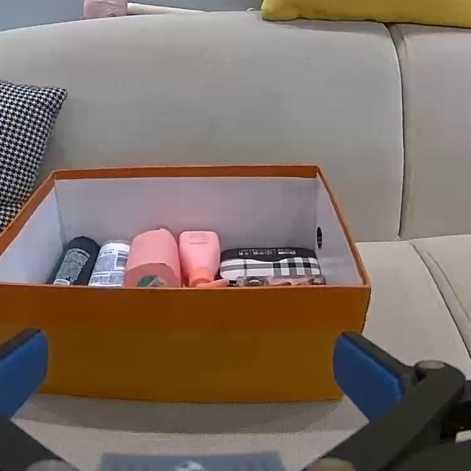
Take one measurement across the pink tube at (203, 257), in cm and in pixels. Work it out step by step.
True size ≈ 4.1 cm
Edges: (180, 259), (219, 256)
Size in the image = √((219 - 180)² + (259 - 256)²) = 39 px
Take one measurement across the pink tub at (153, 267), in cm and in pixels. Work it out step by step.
True size ≈ 5.3 cm
Edges: (128, 258), (180, 258)
Size in the image = 180 - 128 = 52 px
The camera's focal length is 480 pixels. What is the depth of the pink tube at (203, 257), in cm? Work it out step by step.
Depth = focal length · true size / size in the image = 480 · 4.1 / 39 = 50.5 cm
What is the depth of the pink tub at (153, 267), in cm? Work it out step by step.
Depth = focal length · true size / size in the image = 480 · 5.3 / 52 = 48.9 cm
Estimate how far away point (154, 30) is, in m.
0.592
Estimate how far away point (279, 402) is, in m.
0.363
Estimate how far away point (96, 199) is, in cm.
51.5
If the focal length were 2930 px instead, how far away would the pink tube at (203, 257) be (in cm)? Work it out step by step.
Depth = focal length · true size / size in the image = 2930 · 4.1 / 39 = 308.0 cm
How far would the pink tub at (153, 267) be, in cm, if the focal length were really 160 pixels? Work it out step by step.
Depth = focal length · true size / size in the image = 160 · 5.3 / 52 = 16.3 cm
